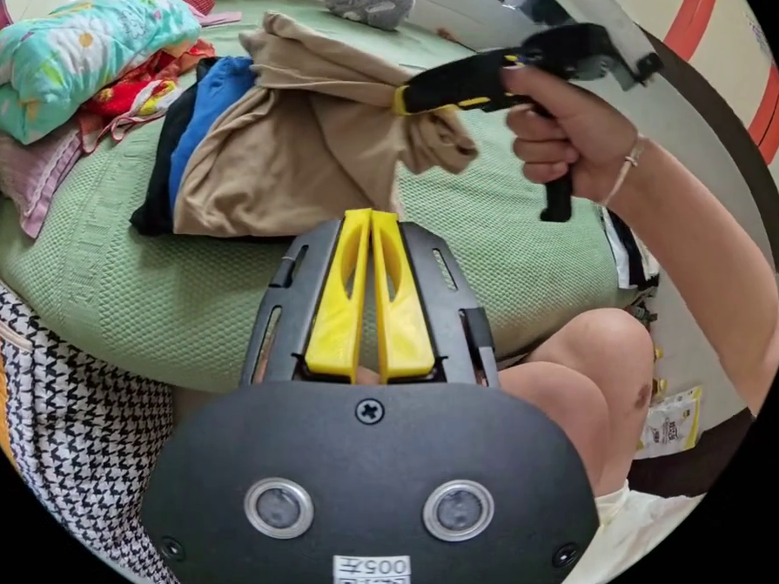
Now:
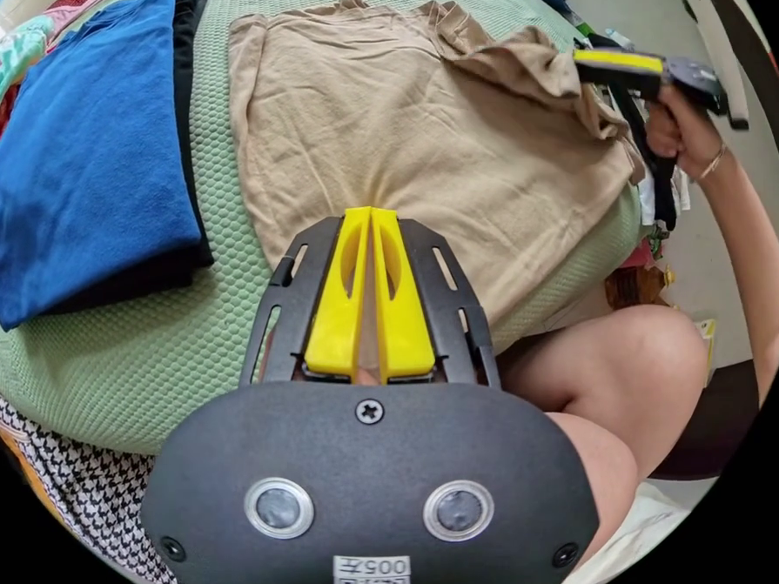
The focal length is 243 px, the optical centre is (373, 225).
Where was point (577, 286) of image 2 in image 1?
[566, 310]
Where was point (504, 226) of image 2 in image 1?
[523, 259]
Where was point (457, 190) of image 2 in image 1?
[501, 237]
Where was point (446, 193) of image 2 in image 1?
[496, 238]
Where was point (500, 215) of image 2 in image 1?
[521, 254]
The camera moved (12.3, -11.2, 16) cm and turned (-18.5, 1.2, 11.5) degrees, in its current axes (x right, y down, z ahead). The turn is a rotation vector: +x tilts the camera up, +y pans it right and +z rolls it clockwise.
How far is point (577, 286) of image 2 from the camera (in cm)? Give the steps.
Match in image 1: (566, 310)
Lens distortion: too large to triangulate
Depth ≈ 23.5 cm
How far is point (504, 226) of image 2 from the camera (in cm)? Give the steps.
Match in image 1: (523, 259)
Lens distortion: too large to triangulate
Depth ≈ 20.3 cm
